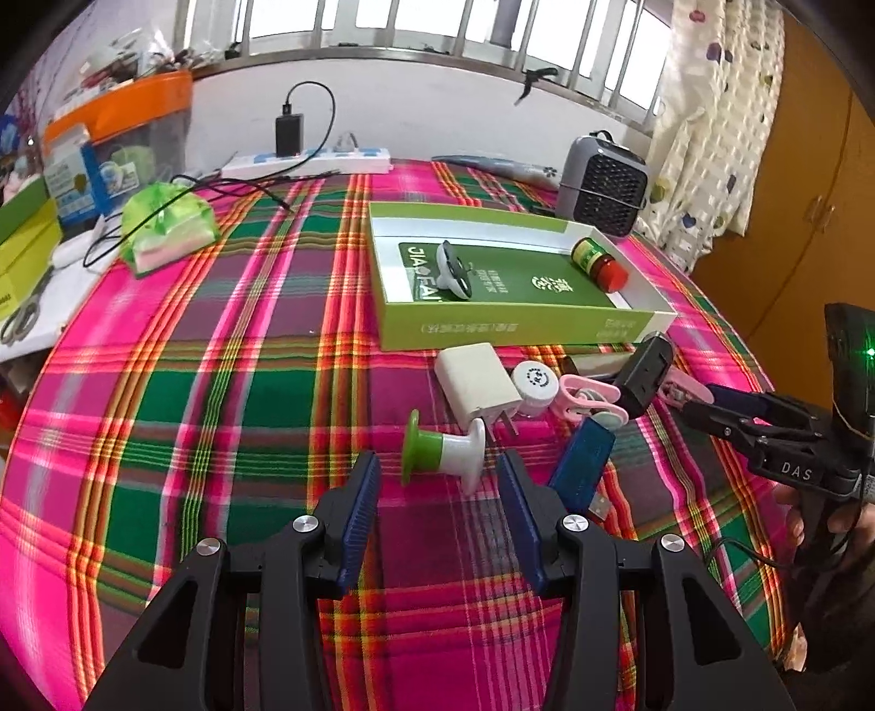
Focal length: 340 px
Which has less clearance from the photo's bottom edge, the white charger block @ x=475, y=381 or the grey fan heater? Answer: the white charger block
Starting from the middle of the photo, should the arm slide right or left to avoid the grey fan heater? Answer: left
